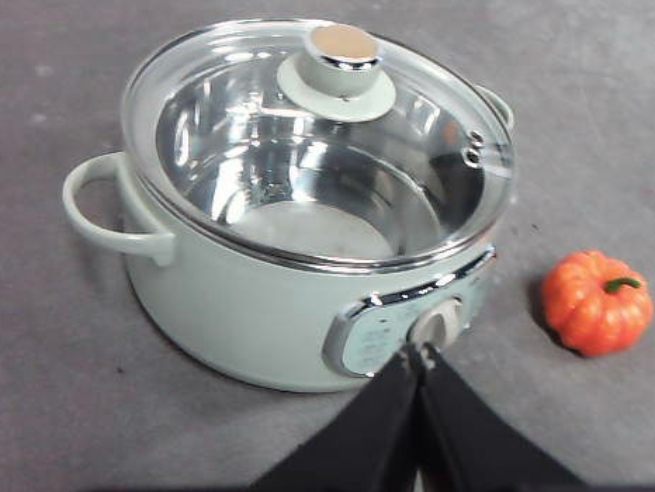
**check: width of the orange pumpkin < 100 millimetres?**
Yes

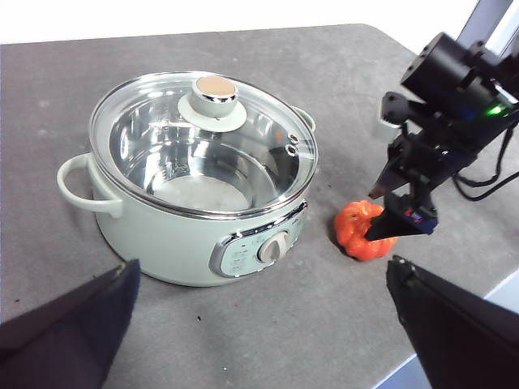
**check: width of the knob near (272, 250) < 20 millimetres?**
No

